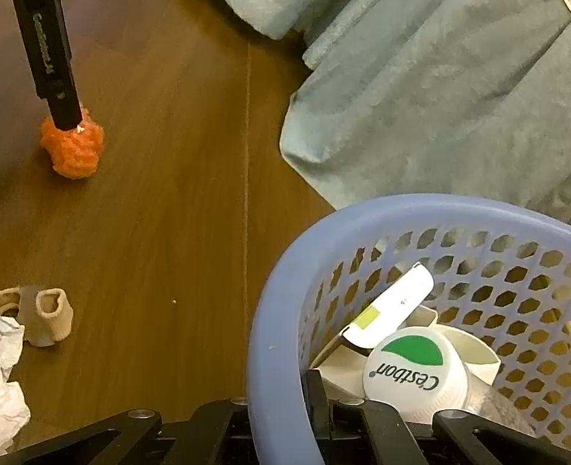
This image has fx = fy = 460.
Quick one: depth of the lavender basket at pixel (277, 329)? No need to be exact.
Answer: 107 mm
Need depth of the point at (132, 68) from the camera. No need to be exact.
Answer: 488 mm
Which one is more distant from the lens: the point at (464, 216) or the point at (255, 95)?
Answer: the point at (255, 95)
